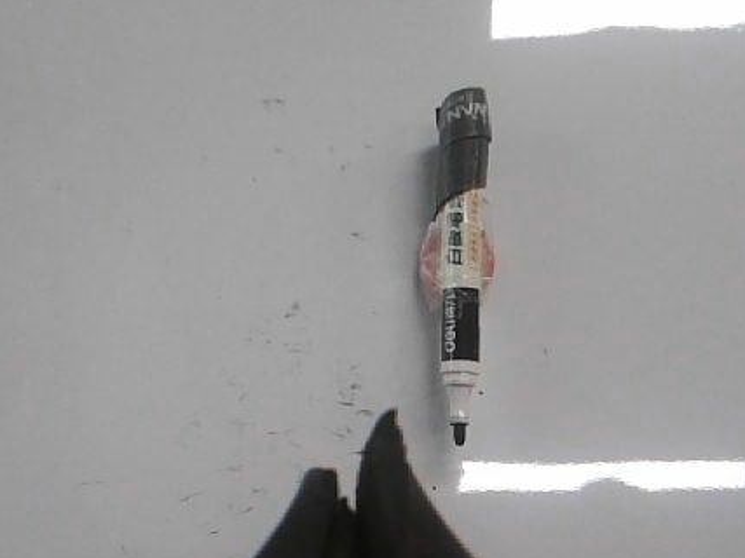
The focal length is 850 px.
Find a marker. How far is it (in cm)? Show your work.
Pixel: (463, 267)
Opposite edges: (462, 89), (462, 443)
Apparent size = 443 − 89 = 354 px
Physical size ≈ 13.5 cm
Depth = focal length × physical size / apparent size = 850 × 13.5 / 354 = 32.4 cm
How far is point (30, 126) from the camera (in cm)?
36.6
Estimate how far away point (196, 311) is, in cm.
34.5
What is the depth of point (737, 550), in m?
0.319
